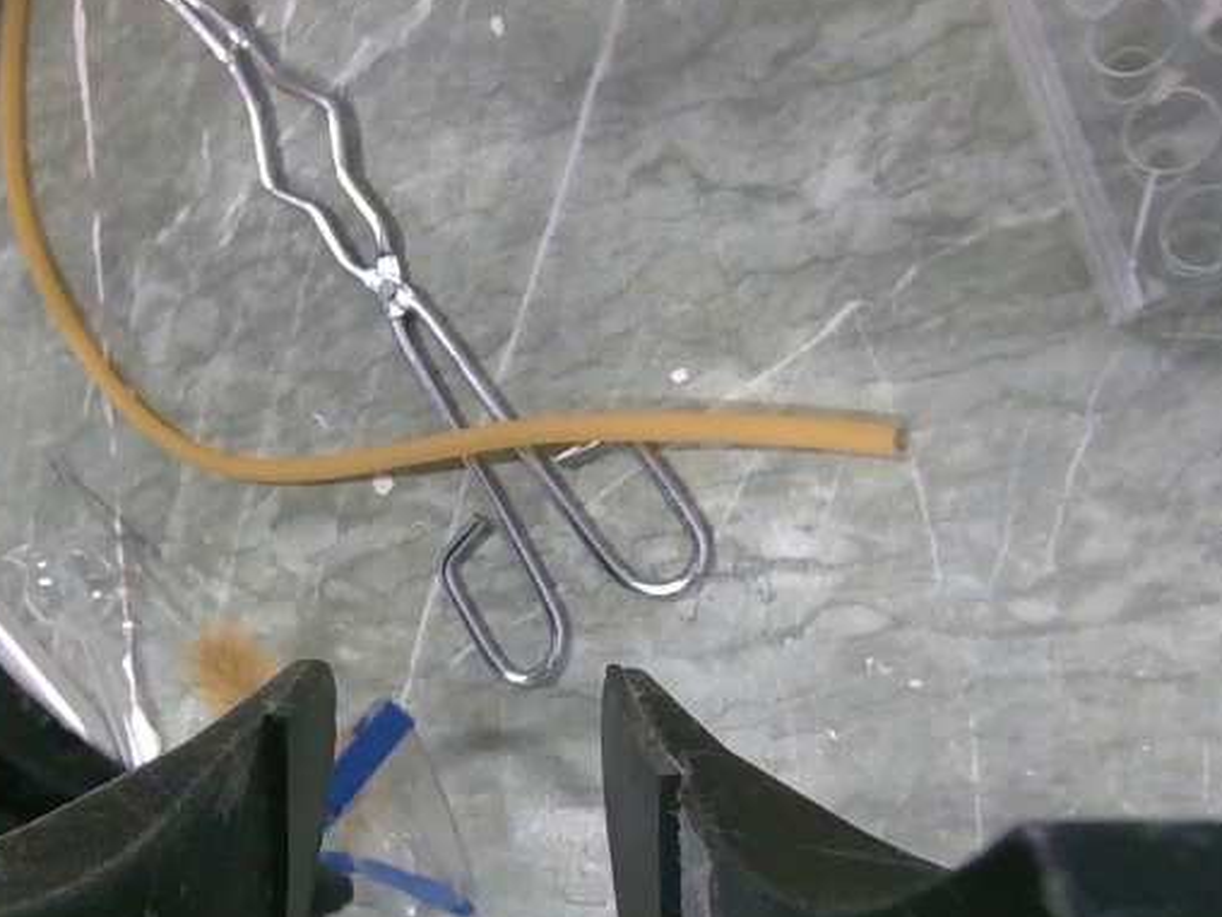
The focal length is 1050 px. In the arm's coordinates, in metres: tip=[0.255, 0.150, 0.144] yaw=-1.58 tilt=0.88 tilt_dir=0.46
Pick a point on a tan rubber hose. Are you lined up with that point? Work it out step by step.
Tan rubber hose: pixel (193, 446)
Going straight down, the gripper lands at: (744, 581)
Gap right in the image ~ -0.185 m
Gap up in the image ~ 0.034 m
Image right, in the arm's axes = (cos(yaw), sin(yaw)) = (cos(-1.58), sin(-1.58)) = (-0.009, -1.000)
Image up, in the arm's axes = (-sin(yaw), cos(yaw)) = (1.000, -0.009)
Move = gap right * image right + gap up * image up = -0.185 * (-0.009, -1.000) + 0.034 * (1.000, -0.009) = (0.036, 0.185) m
Target = tip + move = (0.255, 0.150) + (0.036, 0.185) = (0.291, 0.335) m
Length of the move = sqrt(0.036**2 + 0.185**2) = 0.188 m
Lined up (within 0.02 m)? 0.188 >= 0.02, so no
